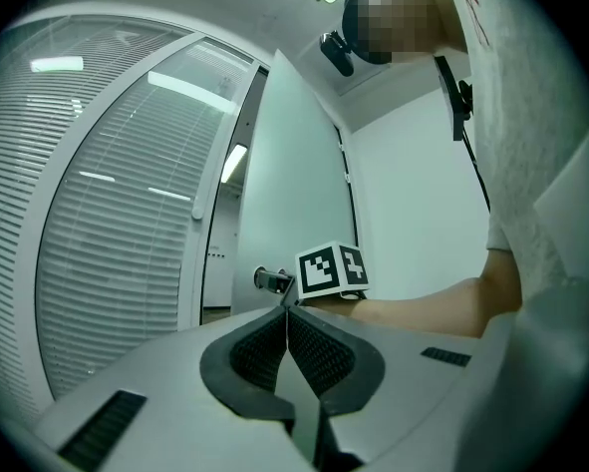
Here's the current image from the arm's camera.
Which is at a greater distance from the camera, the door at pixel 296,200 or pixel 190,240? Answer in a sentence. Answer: The door at pixel 296,200 sits farther back.
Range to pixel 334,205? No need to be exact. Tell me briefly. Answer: 0.83 m, roughly.
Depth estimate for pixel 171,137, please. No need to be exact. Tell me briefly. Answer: Roughly 0.32 m from the viewpoint.
